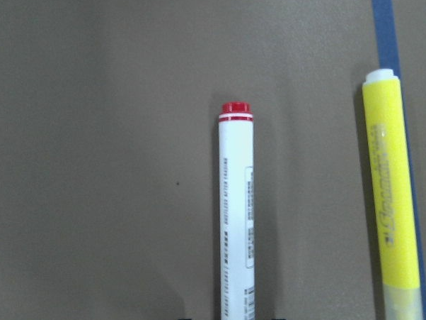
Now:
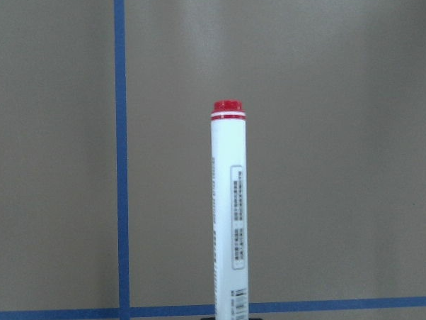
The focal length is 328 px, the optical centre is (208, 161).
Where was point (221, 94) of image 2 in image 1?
out of view
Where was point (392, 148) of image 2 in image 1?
[126, 69]
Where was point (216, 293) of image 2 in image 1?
moved
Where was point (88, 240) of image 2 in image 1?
out of view
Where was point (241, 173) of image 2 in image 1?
moved
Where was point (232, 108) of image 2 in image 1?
moved
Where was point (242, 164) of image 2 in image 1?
moved
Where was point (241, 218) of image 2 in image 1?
moved
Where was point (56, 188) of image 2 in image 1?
out of view
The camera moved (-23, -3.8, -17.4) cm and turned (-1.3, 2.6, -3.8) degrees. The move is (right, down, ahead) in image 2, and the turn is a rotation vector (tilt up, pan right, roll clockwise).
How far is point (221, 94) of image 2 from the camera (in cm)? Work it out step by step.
Same point in image 1: out of view, so can't triangulate
Depth ~ 32.6 cm
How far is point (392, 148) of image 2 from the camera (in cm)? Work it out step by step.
Same point in image 1: (126, 69)
Lens distortion: small
Corrected for the turn = (126, 69) rotated by (1.3, -2.6, 3.8) degrees = (116, 54)
Disparity in x = 116 - 392 = -276 px
Pixels from centre = 116 - 208 = -92 px
Depth = (focal length * move right - pixels from centre * move ahead) / disparity = (328 * (-23) - (-92) * (-17.4)) / (-276) = (-7544 - 1600.8) / (-276) = -9144.8 / (-276) = 33.1 cm
